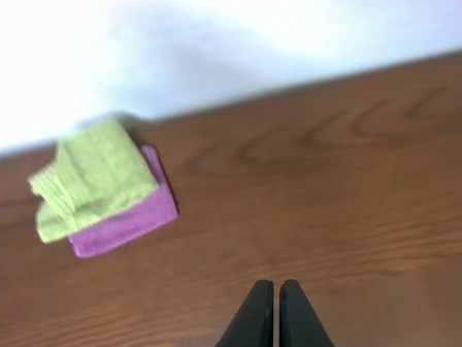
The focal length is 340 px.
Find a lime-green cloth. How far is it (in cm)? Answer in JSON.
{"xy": [97, 180], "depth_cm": 48.0}
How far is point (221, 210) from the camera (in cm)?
52.6
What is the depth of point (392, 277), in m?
0.493
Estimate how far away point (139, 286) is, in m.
0.482
